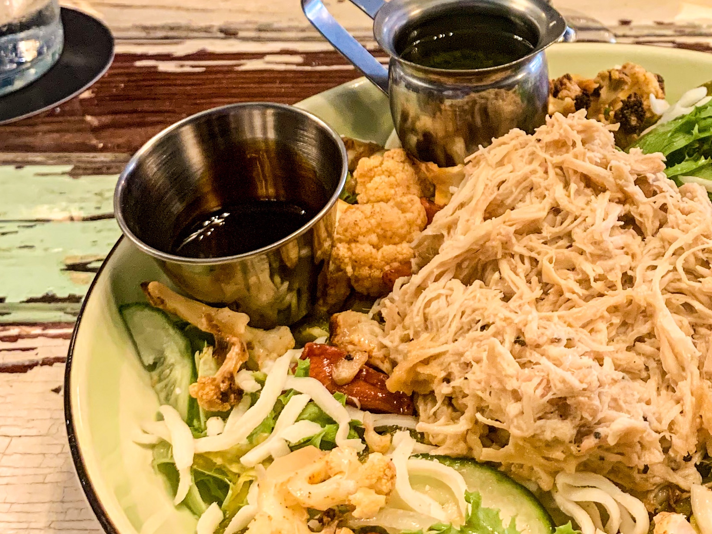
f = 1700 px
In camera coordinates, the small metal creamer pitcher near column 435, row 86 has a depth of 0.54 meters.
